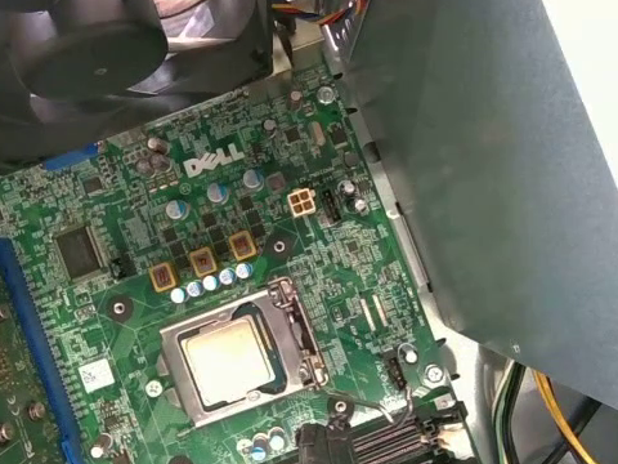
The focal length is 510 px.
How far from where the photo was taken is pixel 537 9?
0.09m

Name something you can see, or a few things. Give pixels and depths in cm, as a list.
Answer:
- black case fan (88, 32): 11.3 cm
- cpu (227, 360): 21.8 cm
- motherboard (126, 303): 22.2 cm
- socket bracket (300, 348): 22.0 cm

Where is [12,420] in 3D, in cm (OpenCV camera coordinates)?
(-10.7, 6.8, 17.9)

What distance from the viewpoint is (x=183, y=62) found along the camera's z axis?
0.17 meters

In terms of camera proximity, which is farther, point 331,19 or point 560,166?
point 331,19

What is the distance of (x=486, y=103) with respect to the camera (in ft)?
0.40

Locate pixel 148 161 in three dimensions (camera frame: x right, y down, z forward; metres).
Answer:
(-0.067, -0.030, 0.212)

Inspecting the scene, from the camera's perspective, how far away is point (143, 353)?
0.22 meters

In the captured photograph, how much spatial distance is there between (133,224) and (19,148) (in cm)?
7.2

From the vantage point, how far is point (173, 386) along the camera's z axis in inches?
8.70

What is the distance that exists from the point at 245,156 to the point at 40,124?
3.55 inches

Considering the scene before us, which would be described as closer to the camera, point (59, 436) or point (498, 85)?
point (498, 85)

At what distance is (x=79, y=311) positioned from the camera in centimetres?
22.0

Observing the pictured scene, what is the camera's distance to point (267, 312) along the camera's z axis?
218mm

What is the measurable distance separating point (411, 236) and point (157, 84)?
0.420ft

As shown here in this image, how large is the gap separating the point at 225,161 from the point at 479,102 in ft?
0.42

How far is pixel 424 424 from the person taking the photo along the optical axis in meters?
0.22

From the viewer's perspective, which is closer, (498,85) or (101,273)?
(498,85)
